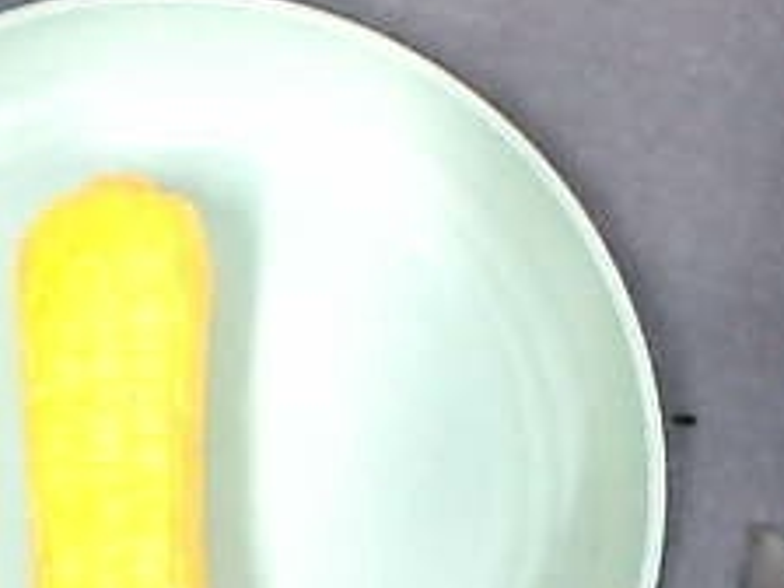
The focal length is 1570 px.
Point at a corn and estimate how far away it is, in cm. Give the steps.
Pixel: (120, 530)
Endpoints: (29, 537), (204, 537)
Span in the image = 204 - 29 = 175 px
Physical span ≈ 3.3 cm
Depth = focal length × physical span / span in the image = 1570 × 3.3 / 175 = 29.6 cm
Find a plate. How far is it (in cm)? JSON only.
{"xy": [502, 442], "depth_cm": 32.7}
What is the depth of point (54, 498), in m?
0.29
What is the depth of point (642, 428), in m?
0.31
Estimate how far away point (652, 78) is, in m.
0.36
